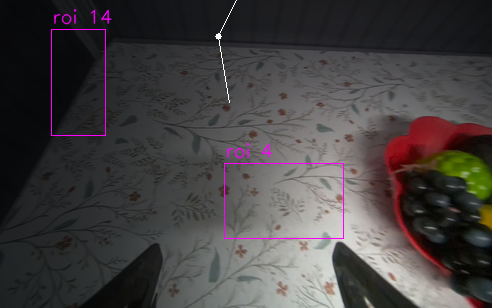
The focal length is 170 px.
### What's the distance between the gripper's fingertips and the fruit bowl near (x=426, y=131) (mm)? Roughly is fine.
~339 mm

